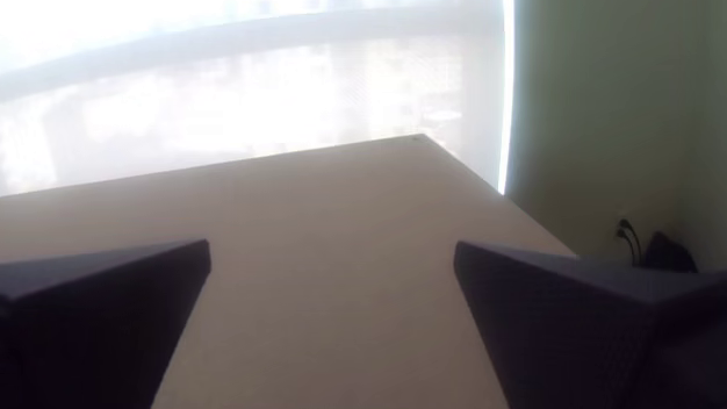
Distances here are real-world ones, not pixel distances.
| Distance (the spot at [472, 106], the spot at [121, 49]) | 72.1 centimetres. |
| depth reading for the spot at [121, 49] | 60.2 centimetres. |
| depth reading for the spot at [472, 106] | 81.4 centimetres. |
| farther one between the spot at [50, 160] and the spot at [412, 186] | The spot at [50, 160]. |
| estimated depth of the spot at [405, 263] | 32.5 centimetres. |
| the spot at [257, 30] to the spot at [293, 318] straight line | 56.2 centimetres. |
